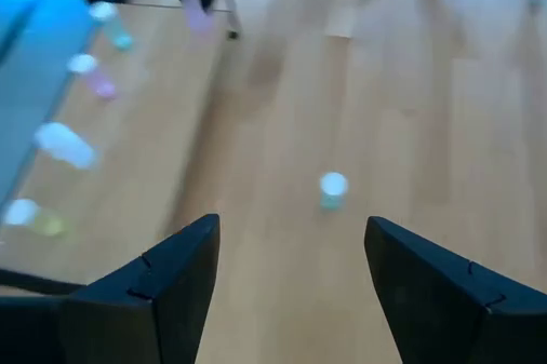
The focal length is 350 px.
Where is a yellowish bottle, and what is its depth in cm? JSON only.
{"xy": [25, 214], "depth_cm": 34.1}
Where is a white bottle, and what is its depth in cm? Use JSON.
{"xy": [58, 140], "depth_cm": 37.4}
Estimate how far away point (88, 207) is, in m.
0.40
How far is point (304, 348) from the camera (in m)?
0.37
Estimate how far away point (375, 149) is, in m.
0.45
